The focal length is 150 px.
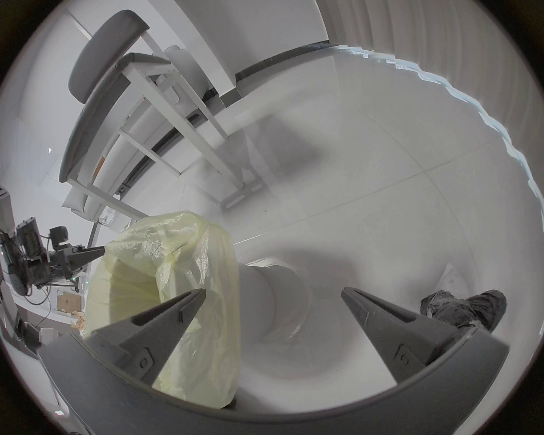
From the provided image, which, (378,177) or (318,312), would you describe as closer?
(318,312)

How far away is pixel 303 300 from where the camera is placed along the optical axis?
0.261 m

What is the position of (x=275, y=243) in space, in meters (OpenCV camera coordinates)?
(0.009, 0.059, 0.333)

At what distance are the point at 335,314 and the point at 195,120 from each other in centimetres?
148.9

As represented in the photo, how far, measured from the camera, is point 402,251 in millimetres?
220

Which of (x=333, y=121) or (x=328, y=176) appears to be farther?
(x=333, y=121)

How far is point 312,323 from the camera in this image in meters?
0.237

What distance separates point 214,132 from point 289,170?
0.627m

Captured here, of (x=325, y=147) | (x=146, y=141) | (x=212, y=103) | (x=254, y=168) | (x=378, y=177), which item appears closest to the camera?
(x=378, y=177)

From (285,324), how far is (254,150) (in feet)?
1.757

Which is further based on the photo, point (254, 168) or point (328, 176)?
point (254, 168)

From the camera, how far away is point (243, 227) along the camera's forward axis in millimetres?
388

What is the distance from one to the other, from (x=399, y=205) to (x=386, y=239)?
0.086m

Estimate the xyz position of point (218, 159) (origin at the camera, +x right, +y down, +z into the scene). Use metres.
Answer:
(-0.137, -0.150, 0.350)

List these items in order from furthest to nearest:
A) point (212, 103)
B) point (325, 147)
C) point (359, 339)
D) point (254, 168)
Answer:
point (212, 103), point (254, 168), point (325, 147), point (359, 339)

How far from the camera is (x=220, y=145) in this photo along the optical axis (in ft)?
2.089

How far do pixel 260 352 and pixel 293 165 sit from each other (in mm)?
470

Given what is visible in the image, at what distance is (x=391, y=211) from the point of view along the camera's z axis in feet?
0.841

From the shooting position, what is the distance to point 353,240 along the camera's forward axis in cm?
26.9

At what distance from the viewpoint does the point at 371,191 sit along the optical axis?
11.43 inches

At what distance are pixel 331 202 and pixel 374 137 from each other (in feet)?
0.838

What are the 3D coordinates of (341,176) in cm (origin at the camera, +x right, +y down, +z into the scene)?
(17.1, -10.3, 33.5)

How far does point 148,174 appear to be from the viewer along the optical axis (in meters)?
1.033
